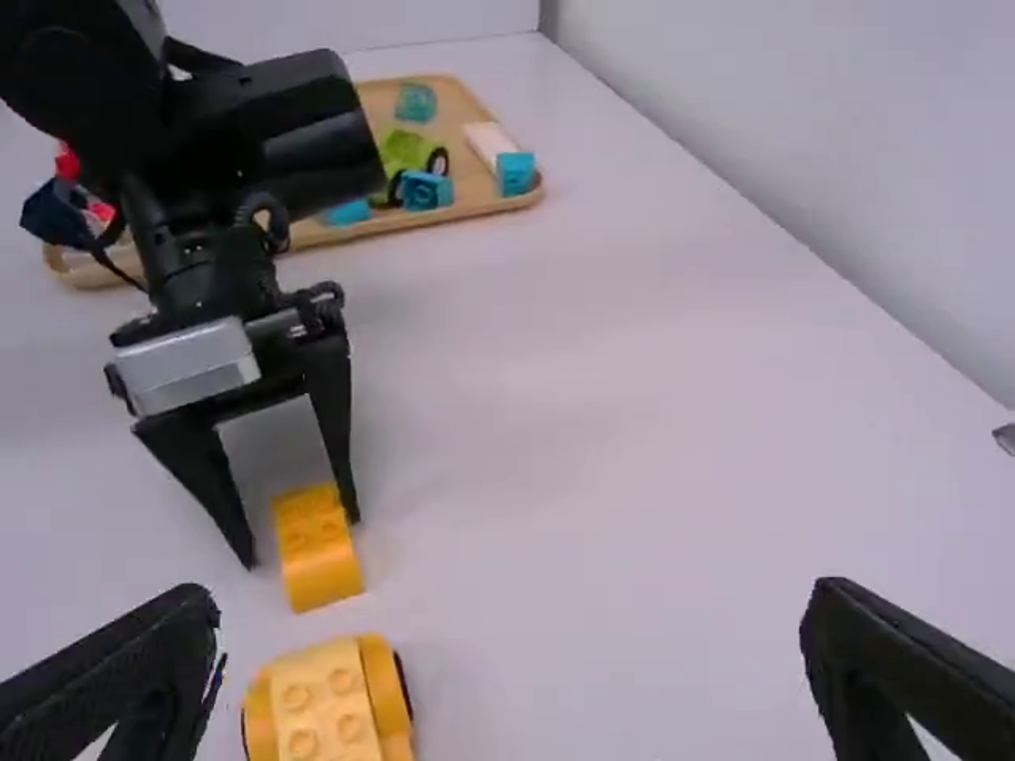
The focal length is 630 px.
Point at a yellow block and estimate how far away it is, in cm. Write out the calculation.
Pixel: (317, 549)
Endpoints: (300, 489), (328, 603)
Size in the image = √((328 − 300)² + (603 − 489)²) = 117 px
True size ≈ 5.4 cm
Distance from the camera = focal length × true size / size in the image = 630 × 5.4 / 117 = 29.1 cm
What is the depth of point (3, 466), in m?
0.323
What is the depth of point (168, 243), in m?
0.267
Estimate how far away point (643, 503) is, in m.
0.324
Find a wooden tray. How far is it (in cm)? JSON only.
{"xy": [454, 113], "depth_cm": 62.8}
